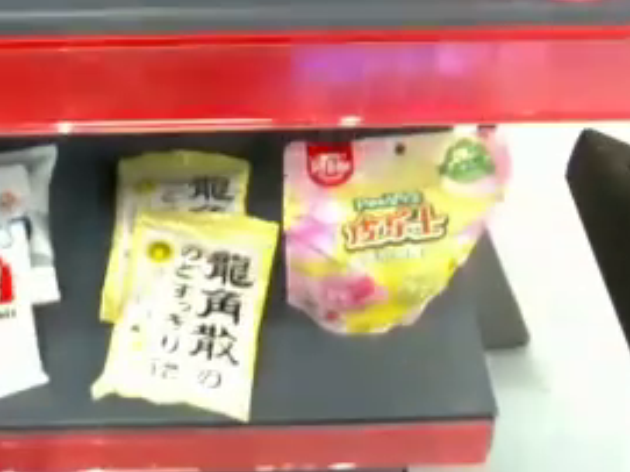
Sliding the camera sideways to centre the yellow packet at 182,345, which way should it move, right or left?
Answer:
Left.
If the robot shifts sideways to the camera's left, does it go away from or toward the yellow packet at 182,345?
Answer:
Toward.
